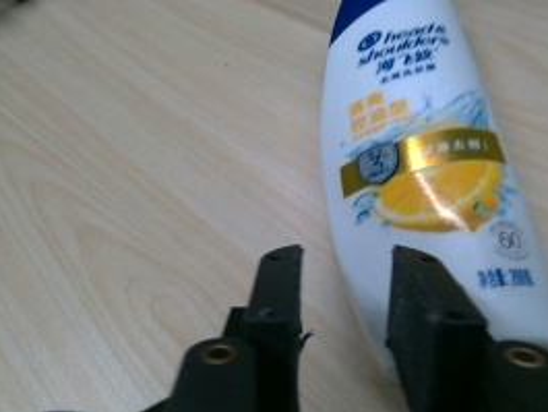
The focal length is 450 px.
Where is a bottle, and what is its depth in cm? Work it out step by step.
Position in the image: (418, 177)
Endpoints: (329, 218), (505, 159)
Size in the image = sqrt((505 - 329)**2 + (218 - 159)**2) = 186 px
Physical size ~ 5.6 cm
Distance = focal length * physical size / size in the image = 450 * 5.6 / 186 = 13.5 cm
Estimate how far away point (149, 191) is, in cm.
19.3
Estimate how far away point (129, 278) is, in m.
0.173
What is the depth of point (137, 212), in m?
0.188
